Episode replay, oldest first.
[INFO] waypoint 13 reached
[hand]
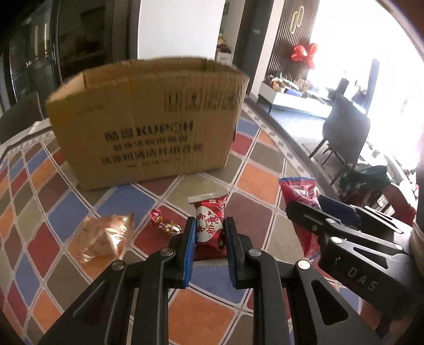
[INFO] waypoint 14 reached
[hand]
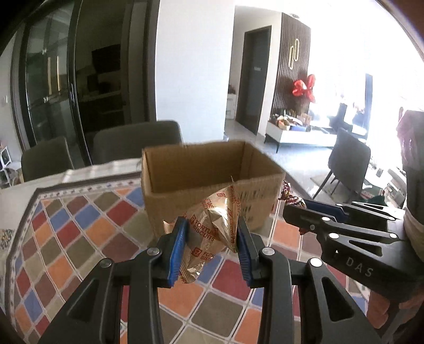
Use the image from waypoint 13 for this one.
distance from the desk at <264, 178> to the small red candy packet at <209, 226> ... 0.187 meters
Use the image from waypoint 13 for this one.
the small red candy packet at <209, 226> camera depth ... 0.111 meters
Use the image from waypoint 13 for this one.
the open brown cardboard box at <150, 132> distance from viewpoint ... 0.167 meters
